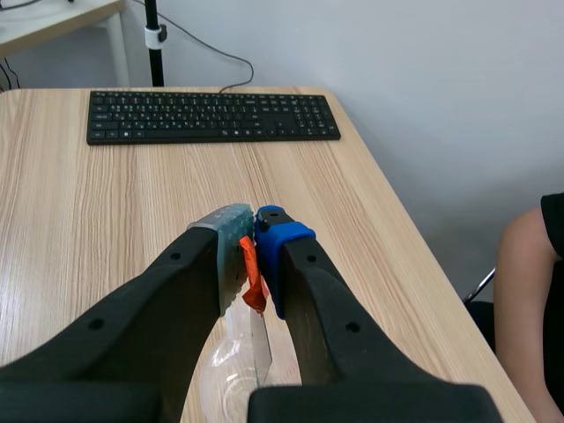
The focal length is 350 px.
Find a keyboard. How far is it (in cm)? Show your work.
Location: (122, 116)
Edge pixels: (88, 118), (333, 118)
Size in pixels = 333 - 88 = 245 px
Actual size ≈ 40.8 cm
Distance = focal length * actual size / size in pixels = 350 * 40.8 / 245 = 58.3 cm
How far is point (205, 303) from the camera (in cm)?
9.8
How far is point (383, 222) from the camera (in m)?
0.527
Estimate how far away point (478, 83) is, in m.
0.595
